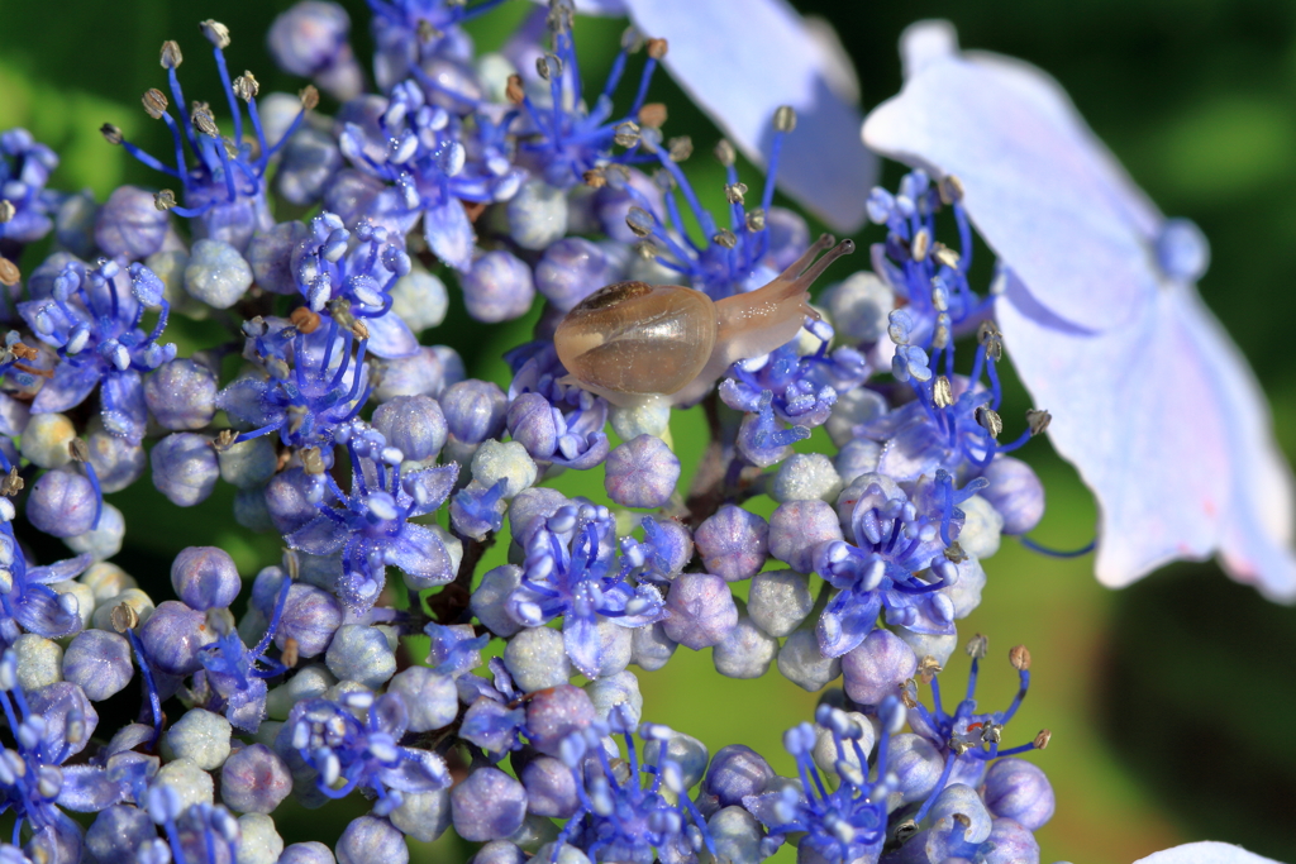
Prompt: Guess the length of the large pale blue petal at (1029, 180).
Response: I'd guess 0.017 meters.

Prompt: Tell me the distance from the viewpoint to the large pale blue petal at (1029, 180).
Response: It's about 0.095 meters away.

